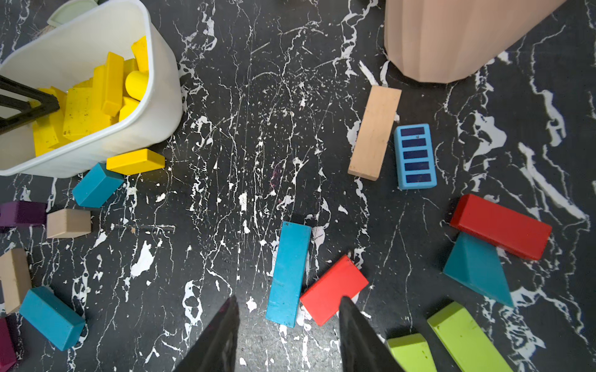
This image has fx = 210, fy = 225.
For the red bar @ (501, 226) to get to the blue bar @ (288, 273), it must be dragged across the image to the left.
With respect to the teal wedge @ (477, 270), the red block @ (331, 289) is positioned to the left in the frame.
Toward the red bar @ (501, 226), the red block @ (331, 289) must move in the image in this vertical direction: up.
